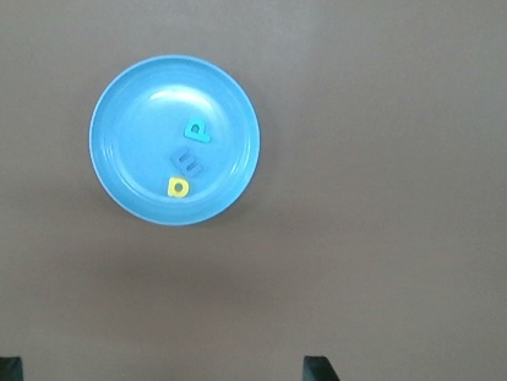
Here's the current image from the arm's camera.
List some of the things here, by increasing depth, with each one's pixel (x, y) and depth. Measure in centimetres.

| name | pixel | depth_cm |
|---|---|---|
| blue plate | [174, 140] | 56.7 |
| yellow letter | [178, 186] | 57.5 |

